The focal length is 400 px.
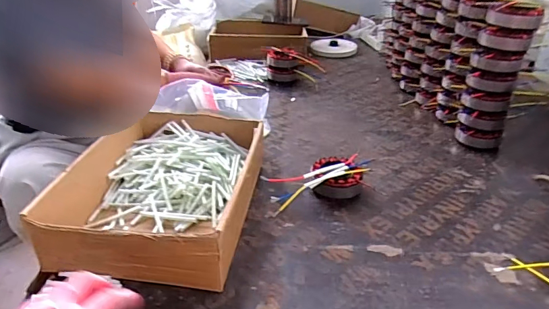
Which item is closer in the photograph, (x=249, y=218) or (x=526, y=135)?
(x=249, y=218)

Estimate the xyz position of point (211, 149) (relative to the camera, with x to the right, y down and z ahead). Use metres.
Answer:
(-0.108, -0.009, 0.686)

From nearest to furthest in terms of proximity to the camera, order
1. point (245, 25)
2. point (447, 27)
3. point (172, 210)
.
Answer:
point (172, 210) < point (447, 27) < point (245, 25)

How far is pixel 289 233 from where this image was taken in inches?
22.73

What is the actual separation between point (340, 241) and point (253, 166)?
0.168 metres

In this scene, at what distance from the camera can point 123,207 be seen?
607 millimetres

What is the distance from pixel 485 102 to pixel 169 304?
658 millimetres

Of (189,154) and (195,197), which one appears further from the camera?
(189,154)

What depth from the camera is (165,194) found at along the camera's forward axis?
60.1 cm

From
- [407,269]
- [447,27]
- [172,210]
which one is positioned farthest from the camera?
[447,27]

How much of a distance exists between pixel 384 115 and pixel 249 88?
350 mm

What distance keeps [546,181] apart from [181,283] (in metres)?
0.638

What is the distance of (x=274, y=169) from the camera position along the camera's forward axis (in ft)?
2.356

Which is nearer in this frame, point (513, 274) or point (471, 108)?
point (513, 274)

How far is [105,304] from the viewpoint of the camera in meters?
0.325

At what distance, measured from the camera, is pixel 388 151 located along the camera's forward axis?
0.798 meters

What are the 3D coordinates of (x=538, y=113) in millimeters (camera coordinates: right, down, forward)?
(641, -99, 969)

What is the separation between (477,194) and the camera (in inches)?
26.28

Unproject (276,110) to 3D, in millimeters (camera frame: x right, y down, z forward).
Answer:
(6, -104, 954)

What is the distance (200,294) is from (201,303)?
0.045 ft

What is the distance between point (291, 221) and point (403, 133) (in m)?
0.400

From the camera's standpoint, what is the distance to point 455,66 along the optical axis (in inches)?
32.19

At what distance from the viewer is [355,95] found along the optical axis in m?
1.053
